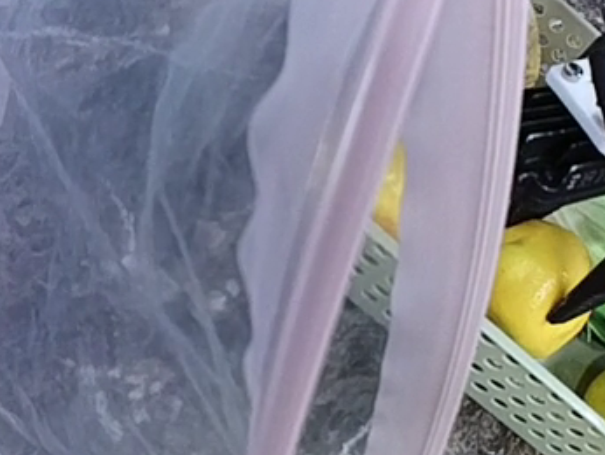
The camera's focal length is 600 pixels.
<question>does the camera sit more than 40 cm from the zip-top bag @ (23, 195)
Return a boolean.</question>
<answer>False</answer>
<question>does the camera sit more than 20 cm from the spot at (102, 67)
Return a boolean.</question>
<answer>True</answer>
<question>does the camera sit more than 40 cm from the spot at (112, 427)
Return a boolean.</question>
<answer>False</answer>
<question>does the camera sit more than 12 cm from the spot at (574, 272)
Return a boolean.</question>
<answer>True</answer>
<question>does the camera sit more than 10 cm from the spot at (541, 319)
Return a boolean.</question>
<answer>True</answer>
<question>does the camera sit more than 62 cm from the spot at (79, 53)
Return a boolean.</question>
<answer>False</answer>
